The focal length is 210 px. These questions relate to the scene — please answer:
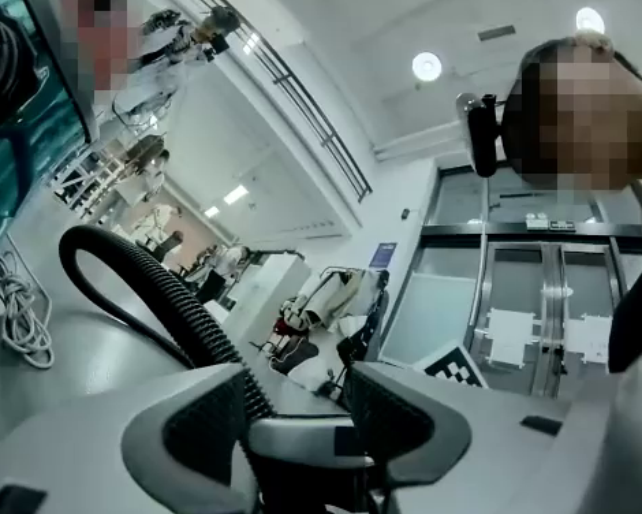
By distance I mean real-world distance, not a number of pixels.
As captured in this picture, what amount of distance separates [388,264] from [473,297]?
1129mm

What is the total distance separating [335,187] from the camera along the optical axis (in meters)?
3.23

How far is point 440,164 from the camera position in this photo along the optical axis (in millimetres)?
3762

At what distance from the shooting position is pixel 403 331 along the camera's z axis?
2384mm

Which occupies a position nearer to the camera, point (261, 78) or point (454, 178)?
point (261, 78)

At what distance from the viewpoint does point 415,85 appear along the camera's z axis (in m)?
3.31

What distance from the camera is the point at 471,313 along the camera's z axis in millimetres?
1931

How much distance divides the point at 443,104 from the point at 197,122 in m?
4.74

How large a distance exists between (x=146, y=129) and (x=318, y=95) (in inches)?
115.75

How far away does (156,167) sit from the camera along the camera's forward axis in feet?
6.94

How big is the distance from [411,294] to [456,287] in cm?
58.3

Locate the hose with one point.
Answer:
[138, 287]

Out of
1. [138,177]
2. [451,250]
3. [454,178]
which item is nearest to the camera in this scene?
[138,177]

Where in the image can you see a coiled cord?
(22, 321)

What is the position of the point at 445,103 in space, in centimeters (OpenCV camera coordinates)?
(252.1, -303.1, 325.8)

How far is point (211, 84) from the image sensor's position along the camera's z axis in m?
2.18

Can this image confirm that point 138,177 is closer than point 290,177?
Yes

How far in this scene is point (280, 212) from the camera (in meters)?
4.51

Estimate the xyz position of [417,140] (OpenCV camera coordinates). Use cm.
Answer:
(199.9, -238.7, 376.9)
